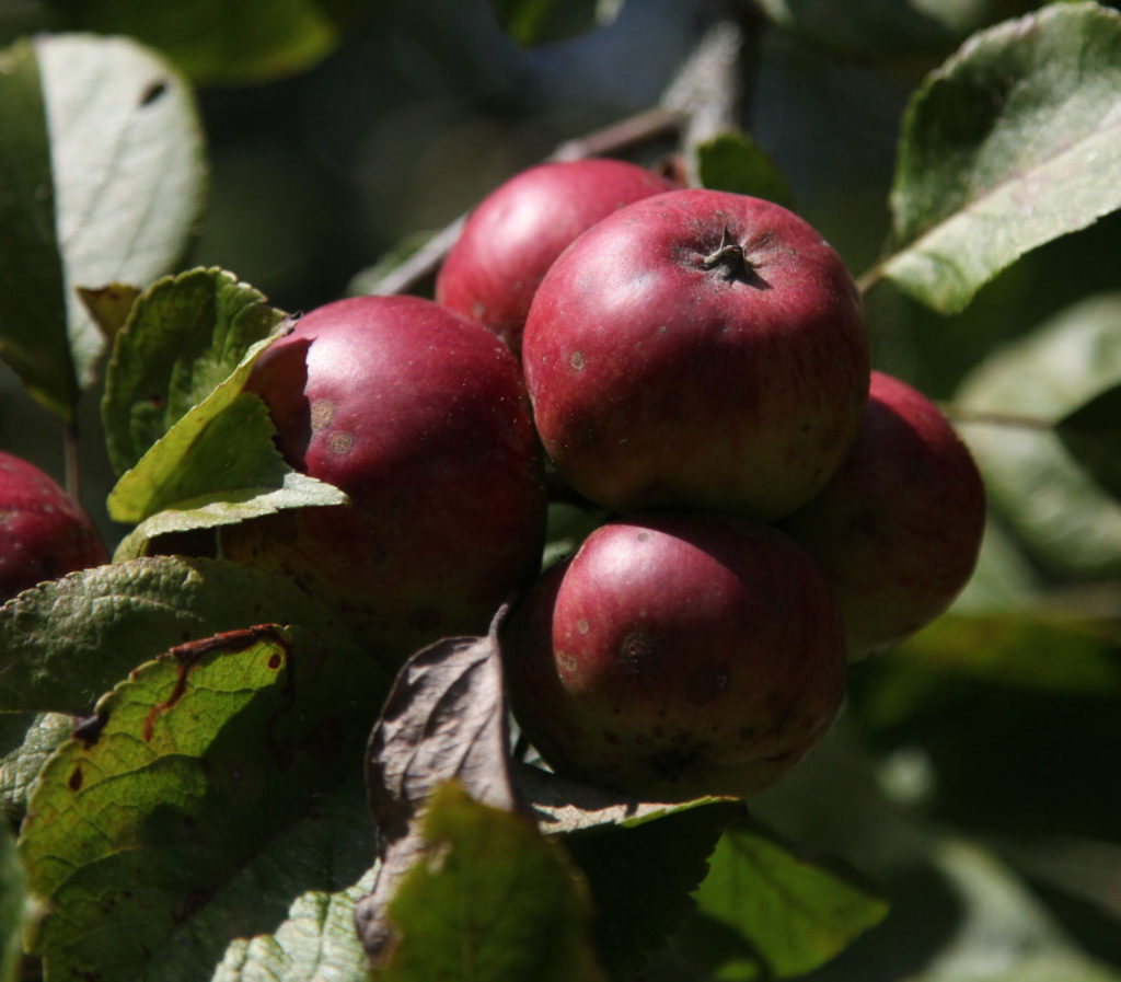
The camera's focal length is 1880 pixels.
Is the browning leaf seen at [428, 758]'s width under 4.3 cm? Yes
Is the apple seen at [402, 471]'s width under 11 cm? Yes
